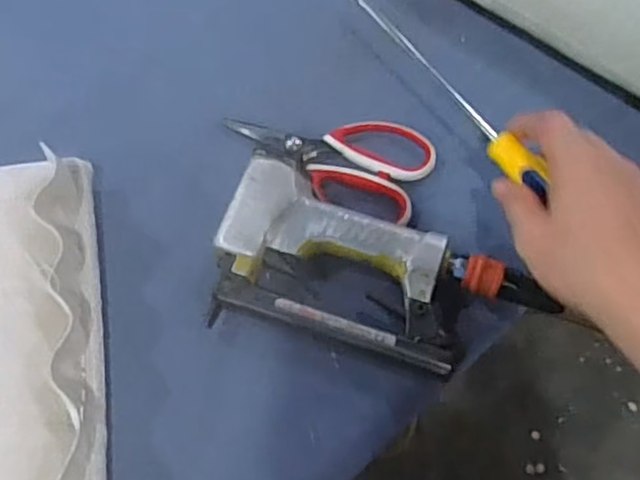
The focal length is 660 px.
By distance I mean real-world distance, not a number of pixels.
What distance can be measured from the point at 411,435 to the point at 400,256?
0.72 m

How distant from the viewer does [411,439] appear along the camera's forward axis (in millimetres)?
1117

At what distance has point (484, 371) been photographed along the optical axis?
3.776 feet

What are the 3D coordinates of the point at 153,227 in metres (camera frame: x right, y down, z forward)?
(-0.134, -0.011, 0.545)

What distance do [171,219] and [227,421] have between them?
173 mm

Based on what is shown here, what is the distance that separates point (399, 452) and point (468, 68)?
721 mm

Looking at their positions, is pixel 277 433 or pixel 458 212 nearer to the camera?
pixel 277 433

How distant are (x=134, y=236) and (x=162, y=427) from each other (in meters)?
0.16

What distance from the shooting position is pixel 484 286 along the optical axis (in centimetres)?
47.2

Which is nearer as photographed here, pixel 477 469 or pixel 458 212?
pixel 458 212

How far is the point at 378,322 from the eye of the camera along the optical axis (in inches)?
19.09

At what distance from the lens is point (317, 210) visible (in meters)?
0.50

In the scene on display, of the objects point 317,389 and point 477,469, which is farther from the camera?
point 477,469

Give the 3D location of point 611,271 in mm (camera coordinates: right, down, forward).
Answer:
(160, 17, 356)

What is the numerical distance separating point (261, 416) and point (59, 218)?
20.4 cm

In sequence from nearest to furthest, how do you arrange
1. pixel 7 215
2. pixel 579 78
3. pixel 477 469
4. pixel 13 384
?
pixel 13 384, pixel 7 215, pixel 579 78, pixel 477 469

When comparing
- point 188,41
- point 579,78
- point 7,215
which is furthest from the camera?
point 188,41

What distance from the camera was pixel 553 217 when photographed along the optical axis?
383mm

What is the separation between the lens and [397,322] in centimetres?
47.9

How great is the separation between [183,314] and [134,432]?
0.09 meters

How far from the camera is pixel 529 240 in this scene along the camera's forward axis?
39.5 centimetres

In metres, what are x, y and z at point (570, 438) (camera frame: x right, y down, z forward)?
(0.410, 0.322, 1.088)

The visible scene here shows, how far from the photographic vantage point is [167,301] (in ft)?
1.67
